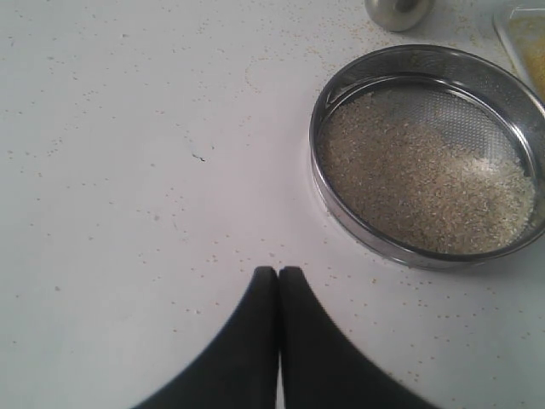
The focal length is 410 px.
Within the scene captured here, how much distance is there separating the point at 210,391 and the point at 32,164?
0.287 meters

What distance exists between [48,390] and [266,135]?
20.8 cm

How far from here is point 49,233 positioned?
0.275 m

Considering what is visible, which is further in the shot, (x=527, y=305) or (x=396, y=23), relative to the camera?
(x=396, y=23)

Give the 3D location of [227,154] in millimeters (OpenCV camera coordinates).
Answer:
(-28, -22, 293)

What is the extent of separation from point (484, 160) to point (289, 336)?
25.3 centimetres

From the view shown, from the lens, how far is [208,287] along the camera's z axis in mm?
257

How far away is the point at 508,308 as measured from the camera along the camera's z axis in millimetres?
247

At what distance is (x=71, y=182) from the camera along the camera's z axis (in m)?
0.289

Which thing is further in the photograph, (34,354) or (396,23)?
(396,23)

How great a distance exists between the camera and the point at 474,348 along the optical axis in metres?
0.239

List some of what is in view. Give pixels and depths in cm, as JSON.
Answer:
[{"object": "sieve", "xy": [430, 153], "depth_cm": 29.3}]

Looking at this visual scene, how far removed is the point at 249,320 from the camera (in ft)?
0.283

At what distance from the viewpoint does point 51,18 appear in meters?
0.351

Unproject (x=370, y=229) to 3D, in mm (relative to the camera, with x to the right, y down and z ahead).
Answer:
(62, 26, 246)

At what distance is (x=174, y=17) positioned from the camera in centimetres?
35.2

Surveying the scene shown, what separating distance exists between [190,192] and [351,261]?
0.117 meters
